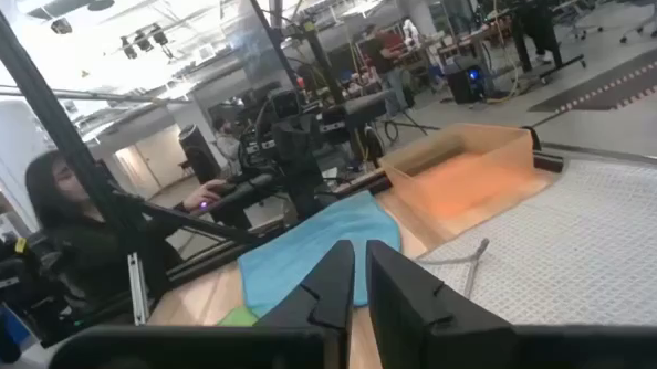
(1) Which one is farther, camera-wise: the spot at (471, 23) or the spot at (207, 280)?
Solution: The spot at (471, 23)
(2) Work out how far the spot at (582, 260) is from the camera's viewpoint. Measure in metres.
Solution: 0.34 metres
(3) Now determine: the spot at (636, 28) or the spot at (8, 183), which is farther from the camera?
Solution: The spot at (636, 28)
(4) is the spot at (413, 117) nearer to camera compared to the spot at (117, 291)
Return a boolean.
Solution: False
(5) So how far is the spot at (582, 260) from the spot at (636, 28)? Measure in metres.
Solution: 4.99 metres
